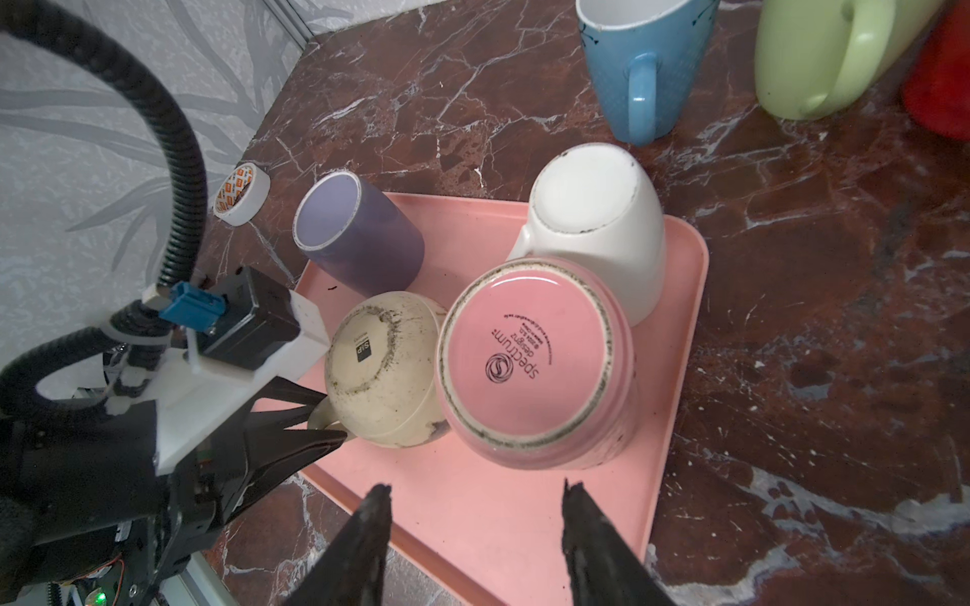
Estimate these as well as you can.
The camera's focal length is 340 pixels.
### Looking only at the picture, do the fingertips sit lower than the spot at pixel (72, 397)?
Yes

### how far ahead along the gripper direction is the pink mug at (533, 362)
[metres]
Approx. 0.053 metres

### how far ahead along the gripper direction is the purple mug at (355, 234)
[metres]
Approx. 0.204 metres

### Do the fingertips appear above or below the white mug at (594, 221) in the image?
Below

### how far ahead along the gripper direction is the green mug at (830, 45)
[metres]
Approx. 0.167 metres

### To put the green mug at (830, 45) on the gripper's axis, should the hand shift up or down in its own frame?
Up

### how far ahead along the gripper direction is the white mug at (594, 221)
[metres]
Approx. 0.099 metres

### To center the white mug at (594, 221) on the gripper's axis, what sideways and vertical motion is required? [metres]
Right by 0.060 metres, then up by 0.048 metres

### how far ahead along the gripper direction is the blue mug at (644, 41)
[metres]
Approx. 0.185 metres

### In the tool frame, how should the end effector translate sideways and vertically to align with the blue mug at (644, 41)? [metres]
Right by 0.106 metres, then up by 0.128 metres

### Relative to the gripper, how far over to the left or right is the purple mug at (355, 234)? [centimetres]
Left by 8.9 centimetres

